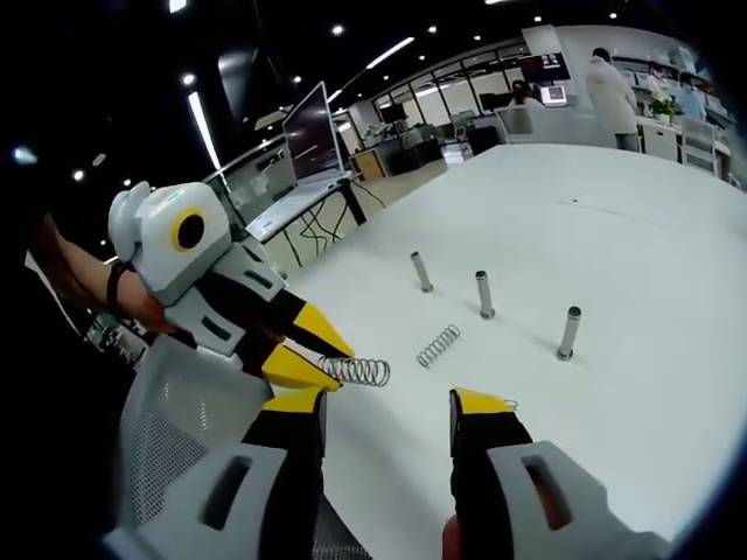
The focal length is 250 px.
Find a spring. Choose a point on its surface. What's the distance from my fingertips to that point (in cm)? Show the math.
Where the fingertips would meet: at (390, 398), depth: about 12.5 cm
Spring: at (447, 337), depth: about 25.8 cm
Forward = object depth - fingertip depth = 25.8 - 12.5 = 13.3 cm
Right of the fingertips: about 6.6 cm
Down from the fingertips: about -0.5 cm
Total distance = sqrt(forward^2 + right^2 + down^2) = sqrt(13.3^2 + 6.6^2 + (-0.5)^2) = 14.9 cm
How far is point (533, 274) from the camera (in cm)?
27.3
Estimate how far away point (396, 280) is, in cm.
38.6
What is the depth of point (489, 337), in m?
0.235
